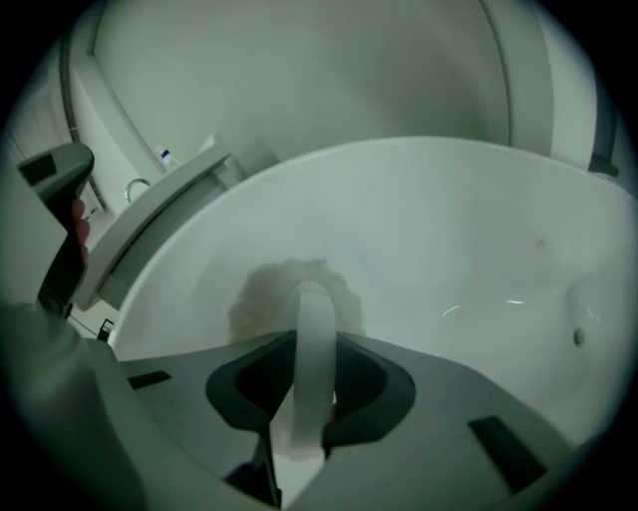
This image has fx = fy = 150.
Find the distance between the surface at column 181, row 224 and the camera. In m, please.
0.300
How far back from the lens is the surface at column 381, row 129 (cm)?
32.5
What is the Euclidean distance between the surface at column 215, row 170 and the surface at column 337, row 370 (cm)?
50.8
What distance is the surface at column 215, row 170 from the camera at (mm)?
343
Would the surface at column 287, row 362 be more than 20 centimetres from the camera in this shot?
no
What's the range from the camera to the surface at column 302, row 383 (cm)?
8.5
